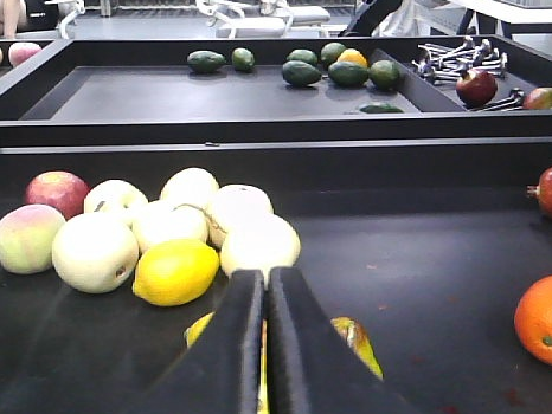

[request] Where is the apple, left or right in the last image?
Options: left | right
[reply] left
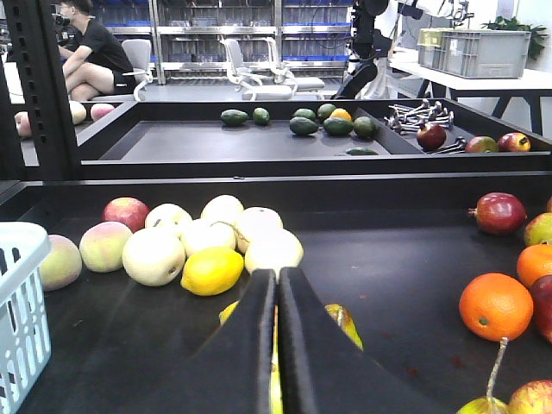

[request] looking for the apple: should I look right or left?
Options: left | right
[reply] left
